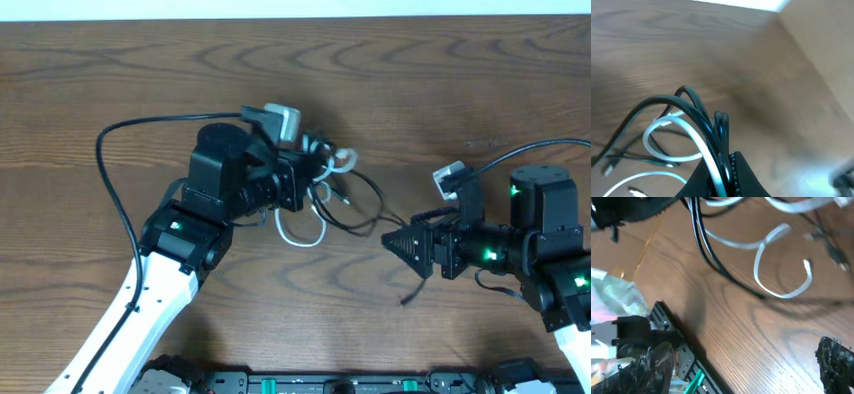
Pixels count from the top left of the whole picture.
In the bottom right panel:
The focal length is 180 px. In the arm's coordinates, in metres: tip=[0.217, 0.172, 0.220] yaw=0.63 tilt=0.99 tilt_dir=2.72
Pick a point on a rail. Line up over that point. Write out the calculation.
Rail: at (678, 346)
Spot straight below the gripper: (835, 363)
Gap right in the picture: about -0.353 m
Gap up in the picture: about 0.040 m
Picture right, in the arm's axes = (cos(yaw), sin(yaw)) = (cos(0.63), sin(0.63)) = (0.808, 0.589)
Picture up, in the arm's axes = (-sin(yaw), cos(yaw)) = (-0.589, 0.808)
Move = gap right * picture right + gap up * picture up = -0.353 * (0.808, 0.589) + 0.040 * (-0.589, 0.808) = (-0.309, -0.176) m
Target = tip + move = (0.217, 0.172) + (-0.309, -0.176) = (-0.092, -0.004) m
Length of the move = sqrt((-0.309)^2 + (-0.176)^2) = 0.356 m
Lined up to begin with (within 0.02 m)? 0.356 >= 0.02, so no
